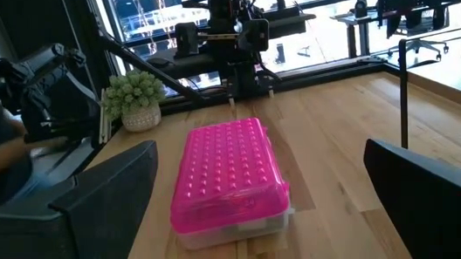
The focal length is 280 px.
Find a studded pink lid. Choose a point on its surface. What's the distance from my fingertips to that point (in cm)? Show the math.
Where the fingertips would meet: pixel (265, 151), depth: about 10.9 cm
Studded pink lid: pixel (230, 185), depth: about 30.1 cm
Forward = object depth - fingertip depth = 30.1 - 10.9 = 19.2 cm
Right of the fingertips: about -1.9 cm
Down from the fingertips: about 6.8 cm
Distance = sqrt(forward^2 + right^2 + down^2) = sqrt(19.2^2 + (-1.9)^2 + 6.8^2) = 20.5 cm
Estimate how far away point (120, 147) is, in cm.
62.3
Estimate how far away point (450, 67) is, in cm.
27.7
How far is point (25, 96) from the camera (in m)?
0.753
